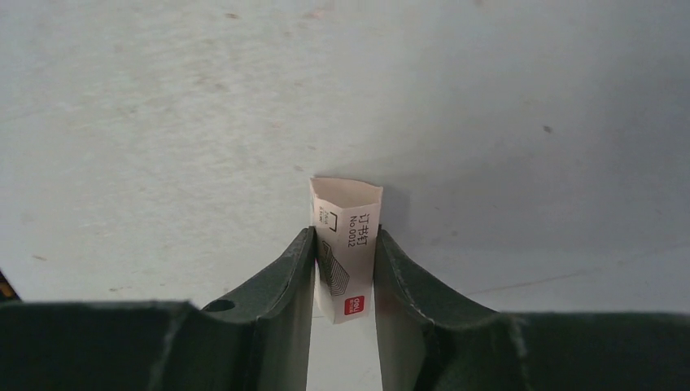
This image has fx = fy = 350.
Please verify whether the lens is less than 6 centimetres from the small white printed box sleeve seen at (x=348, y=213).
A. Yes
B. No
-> B.
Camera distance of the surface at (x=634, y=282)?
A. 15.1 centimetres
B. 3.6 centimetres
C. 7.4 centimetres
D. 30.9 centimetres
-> A.
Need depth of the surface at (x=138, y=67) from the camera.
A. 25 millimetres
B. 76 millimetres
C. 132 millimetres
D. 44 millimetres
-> C.
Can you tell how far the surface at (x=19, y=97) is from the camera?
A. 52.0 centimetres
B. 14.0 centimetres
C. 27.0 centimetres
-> B.
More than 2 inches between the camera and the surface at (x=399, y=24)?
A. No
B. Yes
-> B.
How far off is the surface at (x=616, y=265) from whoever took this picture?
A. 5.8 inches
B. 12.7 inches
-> A.
